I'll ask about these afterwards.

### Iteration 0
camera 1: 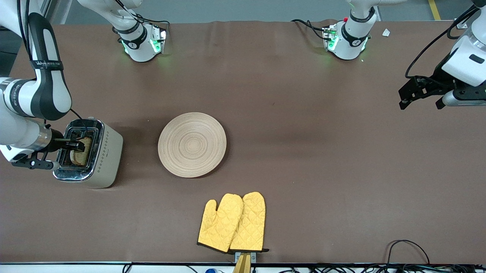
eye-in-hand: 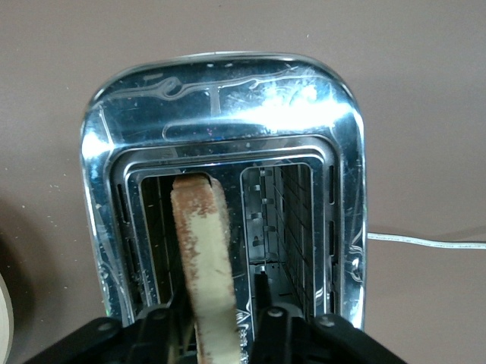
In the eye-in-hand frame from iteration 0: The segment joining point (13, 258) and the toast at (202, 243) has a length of 338 mm.
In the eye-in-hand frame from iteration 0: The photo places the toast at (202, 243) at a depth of 135 mm.

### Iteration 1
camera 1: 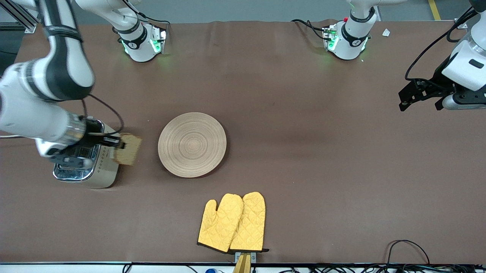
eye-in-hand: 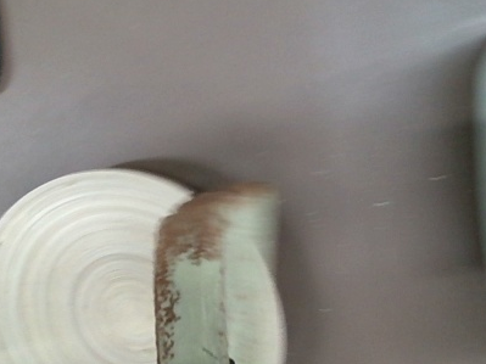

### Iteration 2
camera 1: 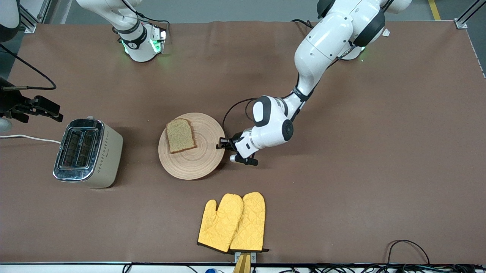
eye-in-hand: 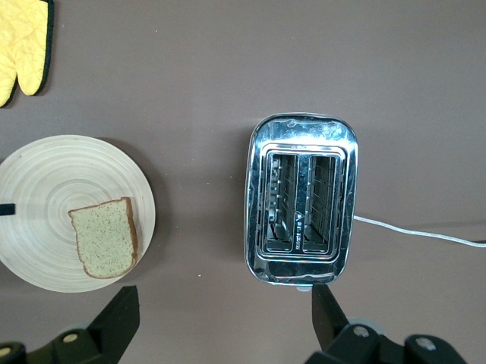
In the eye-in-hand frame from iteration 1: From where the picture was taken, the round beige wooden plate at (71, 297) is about 460 mm away.
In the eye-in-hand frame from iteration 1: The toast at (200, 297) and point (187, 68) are 318 mm apart.
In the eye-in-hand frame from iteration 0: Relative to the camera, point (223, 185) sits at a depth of 155 mm.
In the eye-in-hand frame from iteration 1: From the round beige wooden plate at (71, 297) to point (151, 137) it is 181 mm.
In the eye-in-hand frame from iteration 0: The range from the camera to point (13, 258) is 346 mm.
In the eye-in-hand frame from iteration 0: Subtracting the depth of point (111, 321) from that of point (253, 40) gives 192 mm.
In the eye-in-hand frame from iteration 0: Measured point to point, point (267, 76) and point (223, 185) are 59 mm apart.
